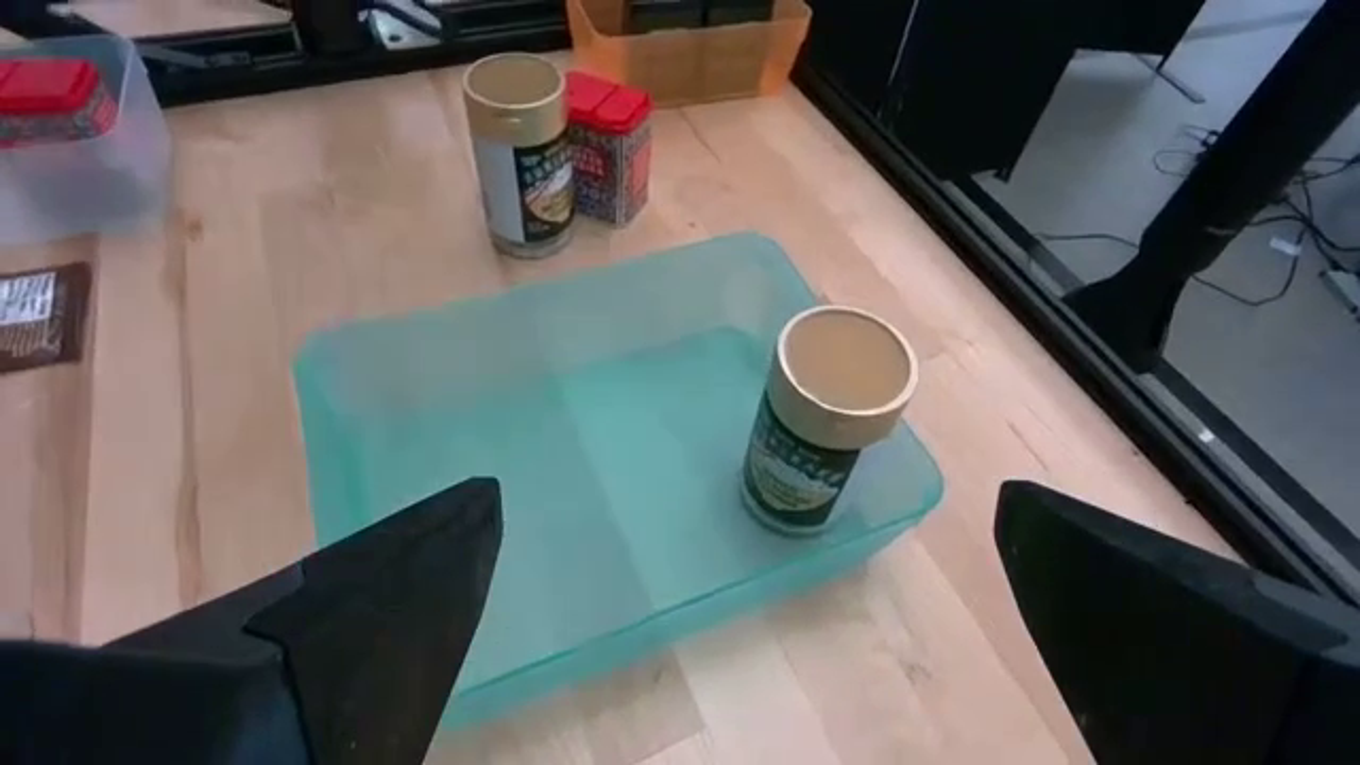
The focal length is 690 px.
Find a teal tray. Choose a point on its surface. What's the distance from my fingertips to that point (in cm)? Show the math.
Where the fingertips would meet: pixel (751, 503), depth: about 10.9 cm
Teal tray: pixel (568, 385), depth: about 39.7 cm
Ahead = object depth - fingertip depth = 39.7 - 10.9 = 28.8 cm
Right of the fingertips: about -7.8 cm
Down from the fingertips: about -1.9 cm
Distance = sqrt(ahead^2 + right^2 + down^2) = sqrt(28.8^2 + (-7.8)^2 + (-1.9)^2) = 29.9 cm
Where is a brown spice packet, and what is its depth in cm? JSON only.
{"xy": [45, 296], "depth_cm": 40.0}
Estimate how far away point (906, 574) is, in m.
0.344
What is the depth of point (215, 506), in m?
0.337
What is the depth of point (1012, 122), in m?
1.800
